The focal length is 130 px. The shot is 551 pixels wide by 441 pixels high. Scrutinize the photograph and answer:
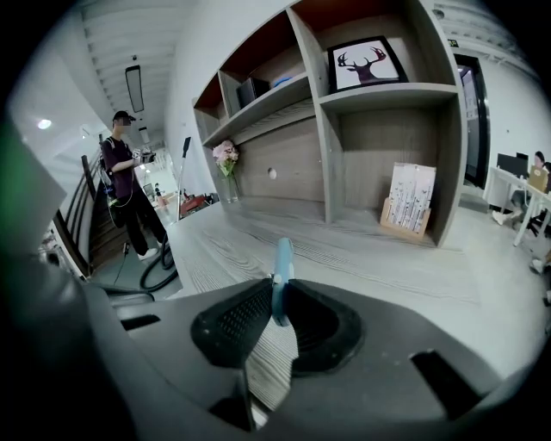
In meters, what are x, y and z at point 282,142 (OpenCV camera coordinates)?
(0.010, -0.268, 0.434)

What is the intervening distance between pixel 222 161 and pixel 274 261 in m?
0.543

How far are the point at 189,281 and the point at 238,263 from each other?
112 mm

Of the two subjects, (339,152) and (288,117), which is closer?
(339,152)

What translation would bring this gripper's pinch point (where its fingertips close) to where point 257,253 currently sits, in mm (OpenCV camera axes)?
(-40, 26, 161)

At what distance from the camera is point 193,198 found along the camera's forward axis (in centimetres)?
115.4

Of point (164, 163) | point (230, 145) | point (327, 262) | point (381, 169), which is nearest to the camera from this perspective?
point (327, 262)

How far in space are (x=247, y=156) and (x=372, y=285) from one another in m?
0.651

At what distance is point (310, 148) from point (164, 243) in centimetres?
149.5

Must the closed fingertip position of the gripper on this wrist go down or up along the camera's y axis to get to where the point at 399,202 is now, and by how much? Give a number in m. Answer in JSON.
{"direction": "up", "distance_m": 0.082}

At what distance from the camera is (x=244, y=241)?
31.9 cm

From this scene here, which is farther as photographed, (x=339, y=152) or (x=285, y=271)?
(x=339, y=152)

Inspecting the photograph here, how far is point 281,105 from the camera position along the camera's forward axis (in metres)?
0.318

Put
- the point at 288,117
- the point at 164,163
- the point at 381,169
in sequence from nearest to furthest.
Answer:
the point at 381,169, the point at 288,117, the point at 164,163

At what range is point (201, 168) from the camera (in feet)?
4.036

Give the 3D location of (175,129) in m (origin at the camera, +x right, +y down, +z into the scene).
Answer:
(-1.660, -1.377, 1.495)

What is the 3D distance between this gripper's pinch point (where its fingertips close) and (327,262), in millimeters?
140

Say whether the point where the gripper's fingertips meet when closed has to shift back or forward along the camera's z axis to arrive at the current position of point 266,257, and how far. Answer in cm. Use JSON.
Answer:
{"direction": "forward", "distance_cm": 14.8}

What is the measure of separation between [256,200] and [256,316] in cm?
56.1

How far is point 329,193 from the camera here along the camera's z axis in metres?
0.274

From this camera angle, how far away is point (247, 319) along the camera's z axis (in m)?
0.068

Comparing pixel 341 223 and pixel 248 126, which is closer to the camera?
pixel 341 223

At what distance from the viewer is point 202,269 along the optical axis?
0.813 ft

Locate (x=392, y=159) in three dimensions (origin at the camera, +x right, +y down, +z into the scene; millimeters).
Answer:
(279, -141, 248)

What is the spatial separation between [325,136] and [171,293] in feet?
3.876

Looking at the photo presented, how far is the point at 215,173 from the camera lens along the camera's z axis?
0.643 metres

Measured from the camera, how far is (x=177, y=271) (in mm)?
248
